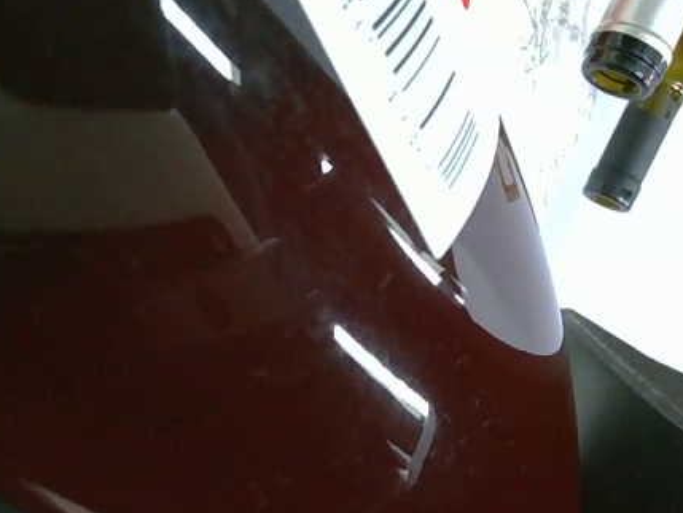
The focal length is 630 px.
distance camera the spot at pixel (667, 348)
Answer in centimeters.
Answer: 58.9 cm.
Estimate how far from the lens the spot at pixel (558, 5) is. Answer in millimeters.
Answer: 383 mm.
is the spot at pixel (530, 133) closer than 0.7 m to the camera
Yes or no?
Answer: Yes.
